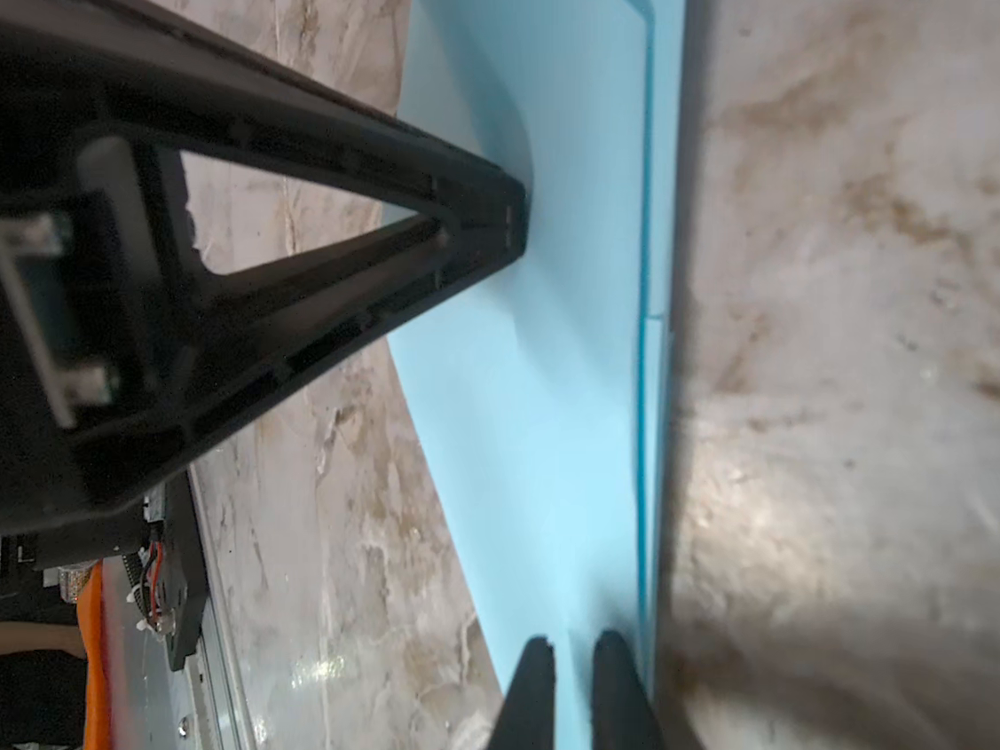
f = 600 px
1. remaining fingertip advance to the paper located at (x=566, y=398)?
0.029 m
2. What left/right and up/down correction puts the paper located at (x=566, y=398) dead ahead of the jaws?
Left: 0.001 m / up: 0.028 m
